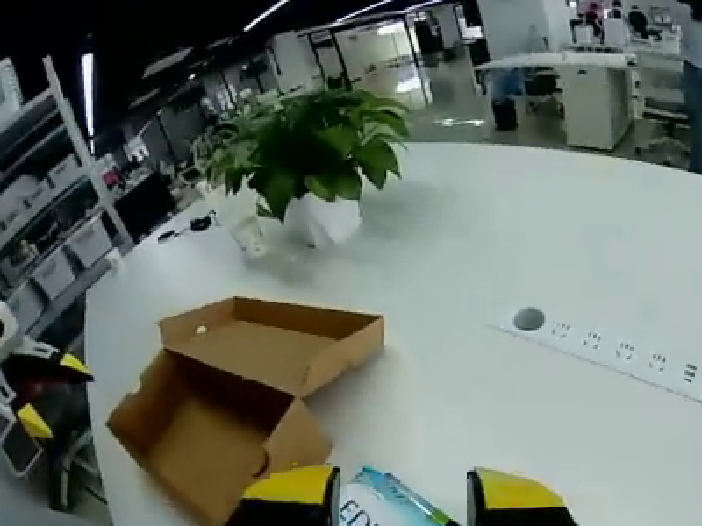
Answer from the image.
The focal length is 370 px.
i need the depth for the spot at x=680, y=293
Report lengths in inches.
13.3 inches

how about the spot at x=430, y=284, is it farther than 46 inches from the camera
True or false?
False

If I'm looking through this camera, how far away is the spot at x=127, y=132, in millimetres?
4924 millimetres

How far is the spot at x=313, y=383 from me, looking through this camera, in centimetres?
33.6 centimetres

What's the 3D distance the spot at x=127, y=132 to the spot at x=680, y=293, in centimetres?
651.3 centimetres

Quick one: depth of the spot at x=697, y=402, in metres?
0.226 metres

